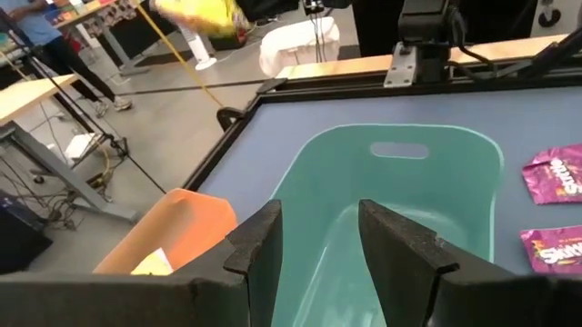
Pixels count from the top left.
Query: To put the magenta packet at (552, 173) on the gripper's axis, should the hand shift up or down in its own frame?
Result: Move the gripper down.
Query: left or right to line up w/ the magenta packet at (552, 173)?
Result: Should be right.
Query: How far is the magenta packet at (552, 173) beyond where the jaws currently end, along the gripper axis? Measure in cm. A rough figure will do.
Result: Approximately 22 cm.
